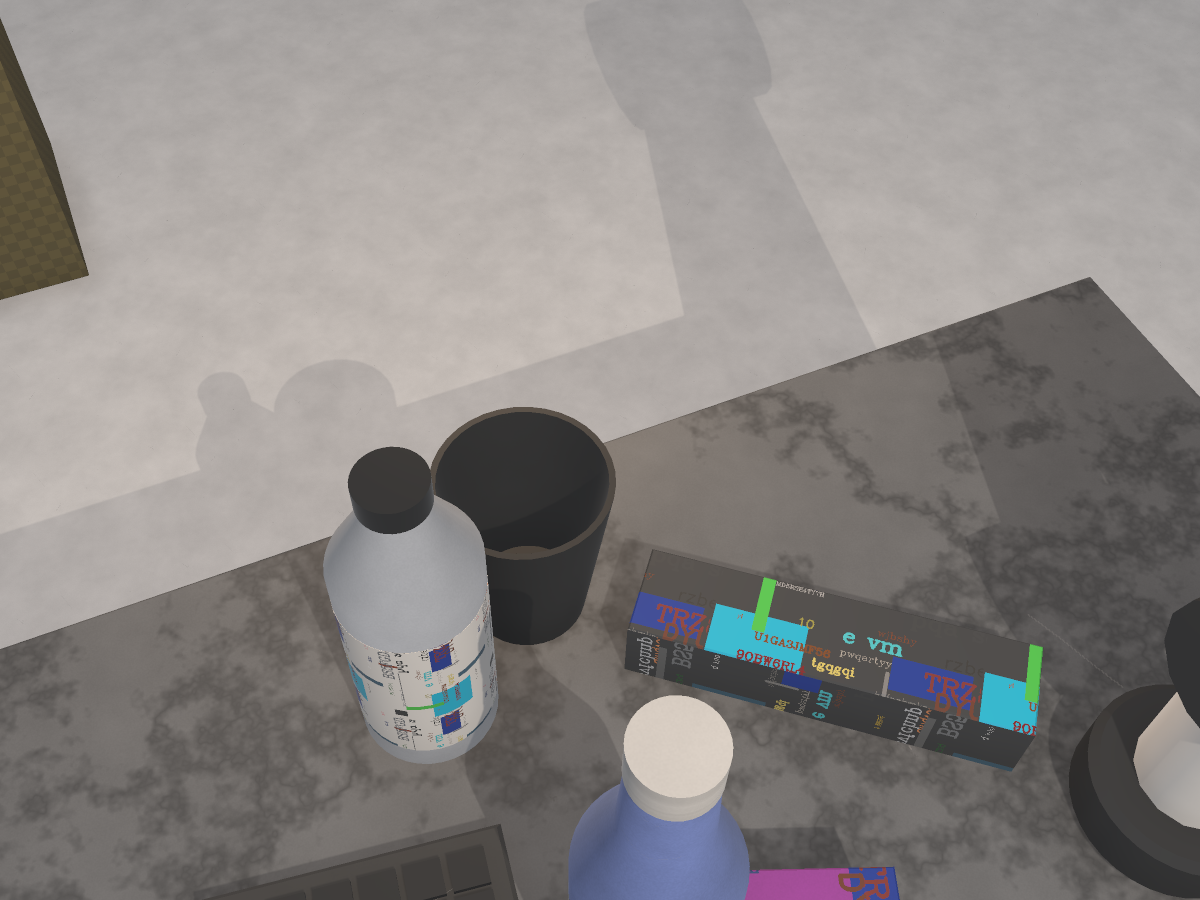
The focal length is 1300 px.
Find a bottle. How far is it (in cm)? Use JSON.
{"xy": [413, 611], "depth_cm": 49.2}
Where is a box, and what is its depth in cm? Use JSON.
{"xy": [836, 660], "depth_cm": 58.6}
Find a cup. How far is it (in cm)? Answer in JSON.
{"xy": [531, 508], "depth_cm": 64.1}
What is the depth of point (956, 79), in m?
1.878
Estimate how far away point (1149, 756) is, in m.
0.550
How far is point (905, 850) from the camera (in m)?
0.575
